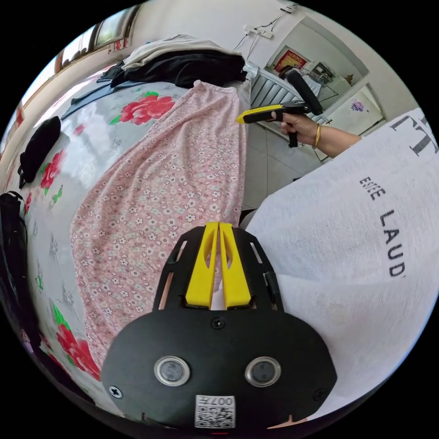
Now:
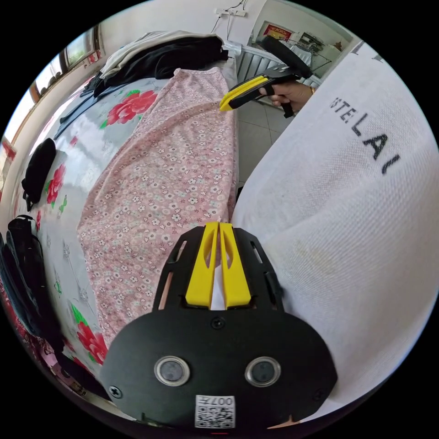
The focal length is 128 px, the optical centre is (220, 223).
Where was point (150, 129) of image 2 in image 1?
[161, 137]
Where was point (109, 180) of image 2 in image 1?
[113, 183]
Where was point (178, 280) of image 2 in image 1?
on the gripper
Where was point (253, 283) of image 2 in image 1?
on the gripper
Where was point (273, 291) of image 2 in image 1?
on the gripper
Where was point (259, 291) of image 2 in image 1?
on the gripper
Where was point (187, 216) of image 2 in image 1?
hidden
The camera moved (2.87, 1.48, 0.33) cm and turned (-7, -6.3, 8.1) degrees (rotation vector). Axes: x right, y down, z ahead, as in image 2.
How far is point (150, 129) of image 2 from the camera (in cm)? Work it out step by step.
Match in image 1: (161, 137)
Lens distortion: too large to triangulate
Depth by eye ≈ 20.8 cm
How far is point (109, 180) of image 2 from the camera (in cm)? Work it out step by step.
Match in image 1: (113, 183)
Lens distortion: too large to triangulate
Depth by eye ≈ 17.8 cm
